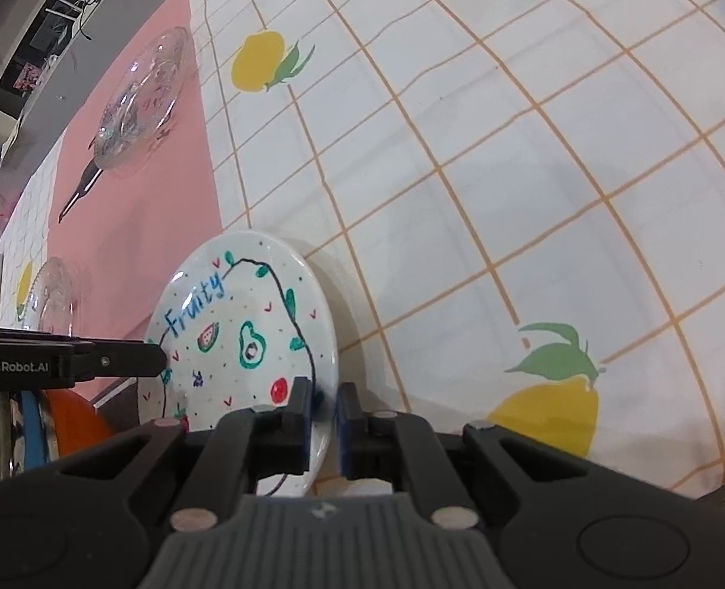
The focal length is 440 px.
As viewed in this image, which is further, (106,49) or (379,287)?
(106,49)

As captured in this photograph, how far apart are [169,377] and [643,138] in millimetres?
247

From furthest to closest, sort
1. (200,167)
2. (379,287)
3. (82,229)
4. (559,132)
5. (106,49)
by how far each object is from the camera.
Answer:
(106,49), (82,229), (200,167), (379,287), (559,132)

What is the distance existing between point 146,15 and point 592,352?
1.738m

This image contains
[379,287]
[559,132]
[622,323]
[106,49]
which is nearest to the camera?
[622,323]

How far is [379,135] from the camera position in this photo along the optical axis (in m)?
0.192

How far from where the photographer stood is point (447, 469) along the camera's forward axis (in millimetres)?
73

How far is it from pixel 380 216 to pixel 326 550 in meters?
0.148

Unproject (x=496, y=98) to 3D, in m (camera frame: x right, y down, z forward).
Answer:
(0.056, -0.079, 0.164)

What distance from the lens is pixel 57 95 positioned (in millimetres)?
1348

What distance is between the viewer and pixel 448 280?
161mm

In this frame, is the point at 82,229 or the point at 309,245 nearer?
the point at 309,245

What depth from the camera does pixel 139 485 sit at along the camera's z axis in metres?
0.061

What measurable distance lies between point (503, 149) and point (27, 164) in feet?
7.100

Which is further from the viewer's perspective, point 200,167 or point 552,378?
point 200,167

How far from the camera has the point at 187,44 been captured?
329 mm

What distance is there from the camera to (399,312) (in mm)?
169

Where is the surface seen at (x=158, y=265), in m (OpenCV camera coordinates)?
(-0.131, -0.018, 0.266)

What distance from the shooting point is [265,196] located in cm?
22.3

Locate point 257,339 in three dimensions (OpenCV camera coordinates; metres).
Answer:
(-0.043, 0.019, 0.180)

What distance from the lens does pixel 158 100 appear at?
322 millimetres

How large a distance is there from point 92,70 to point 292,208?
5.636 feet

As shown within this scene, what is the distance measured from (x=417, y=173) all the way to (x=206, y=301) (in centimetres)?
12.2
